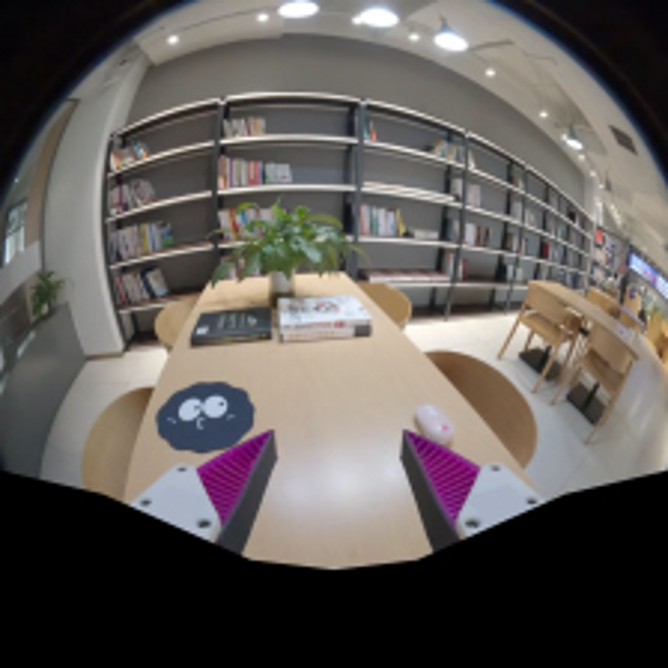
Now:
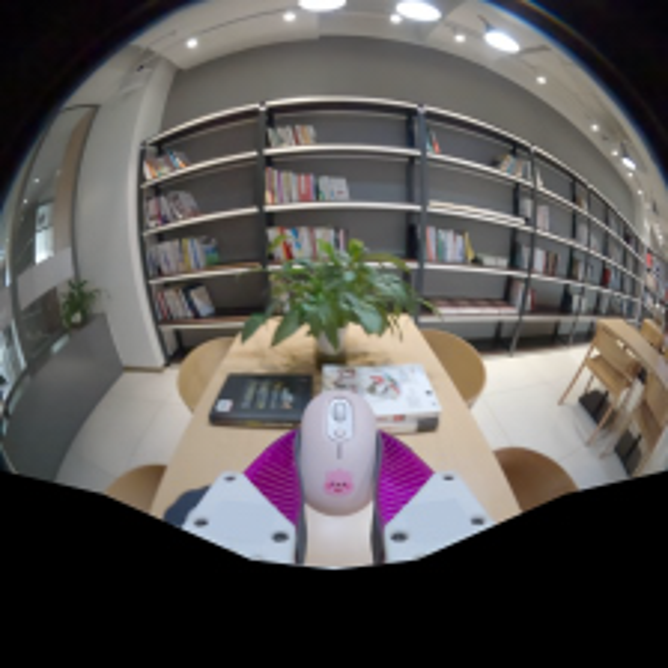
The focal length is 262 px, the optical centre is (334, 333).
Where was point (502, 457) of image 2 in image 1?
[434, 358]
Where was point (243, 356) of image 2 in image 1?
[209, 304]
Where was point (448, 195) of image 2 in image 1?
[382, 177]
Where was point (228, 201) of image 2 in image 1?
[182, 187]
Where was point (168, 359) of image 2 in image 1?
[127, 343]
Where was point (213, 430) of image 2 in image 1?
[194, 351]
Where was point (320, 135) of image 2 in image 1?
[269, 127]
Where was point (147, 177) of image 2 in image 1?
[112, 167]
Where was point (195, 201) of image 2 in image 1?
[153, 189]
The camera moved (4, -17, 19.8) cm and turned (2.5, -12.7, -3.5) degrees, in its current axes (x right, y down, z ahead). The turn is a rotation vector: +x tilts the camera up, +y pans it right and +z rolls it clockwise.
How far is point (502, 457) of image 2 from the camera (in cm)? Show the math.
In image 1: (434, 358)
Lens distortion: too large to triangulate
Estimated depth ≈ 48.0 cm
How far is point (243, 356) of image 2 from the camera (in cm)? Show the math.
In image 1: (209, 304)
Lens distortion: too large to triangulate
Estimated depth ≈ 84.2 cm
